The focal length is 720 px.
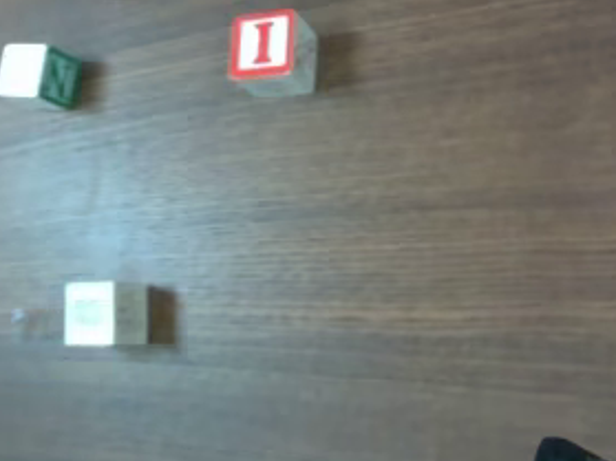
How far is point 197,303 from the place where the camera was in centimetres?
34.5

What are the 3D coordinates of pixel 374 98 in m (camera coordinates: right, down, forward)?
(0.028, -0.059, 0.328)

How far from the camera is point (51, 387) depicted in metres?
0.369

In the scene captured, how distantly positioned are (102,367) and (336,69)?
18.8 centimetres

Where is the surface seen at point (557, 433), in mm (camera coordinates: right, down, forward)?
(90, 75, 287)

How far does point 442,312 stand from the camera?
0.307m

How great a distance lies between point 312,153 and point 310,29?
5.7cm

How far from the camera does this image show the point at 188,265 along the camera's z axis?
1.145 feet

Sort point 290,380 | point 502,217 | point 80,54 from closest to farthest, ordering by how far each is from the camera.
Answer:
point 502,217 < point 290,380 < point 80,54

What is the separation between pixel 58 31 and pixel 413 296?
25.2cm

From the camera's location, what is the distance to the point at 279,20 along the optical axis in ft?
1.032

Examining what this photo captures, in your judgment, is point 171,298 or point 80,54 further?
point 80,54

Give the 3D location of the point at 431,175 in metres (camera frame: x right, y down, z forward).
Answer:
(0.050, -0.023, 0.315)

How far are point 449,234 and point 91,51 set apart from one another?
220mm

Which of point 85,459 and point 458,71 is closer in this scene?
point 458,71

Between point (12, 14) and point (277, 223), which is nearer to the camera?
point (277, 223)

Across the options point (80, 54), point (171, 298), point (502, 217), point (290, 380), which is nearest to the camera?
point (502, 217)

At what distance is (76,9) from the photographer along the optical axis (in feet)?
1.299

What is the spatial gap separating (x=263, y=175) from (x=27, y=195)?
147 mm

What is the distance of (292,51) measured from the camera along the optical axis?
0.312 m

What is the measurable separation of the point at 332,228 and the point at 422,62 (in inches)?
3.22

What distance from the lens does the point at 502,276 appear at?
0.987 ft

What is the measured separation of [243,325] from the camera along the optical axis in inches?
13.21
